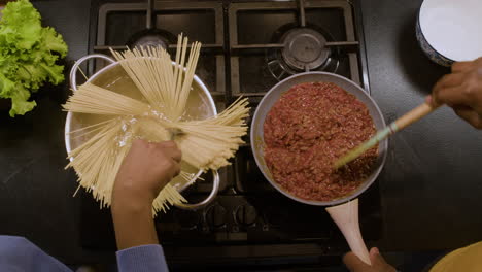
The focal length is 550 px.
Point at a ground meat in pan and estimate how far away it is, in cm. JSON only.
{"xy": [317, 140], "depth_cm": 110.3}
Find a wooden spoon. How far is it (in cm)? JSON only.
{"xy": [386, 133], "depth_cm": 97.2}
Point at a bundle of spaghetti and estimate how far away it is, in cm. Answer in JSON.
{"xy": [150, 122], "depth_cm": 102.2}
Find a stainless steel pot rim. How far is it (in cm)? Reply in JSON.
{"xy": [177, 185], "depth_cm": 101.5}
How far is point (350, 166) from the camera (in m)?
1.086
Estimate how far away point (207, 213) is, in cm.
113.6
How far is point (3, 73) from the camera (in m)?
1.075
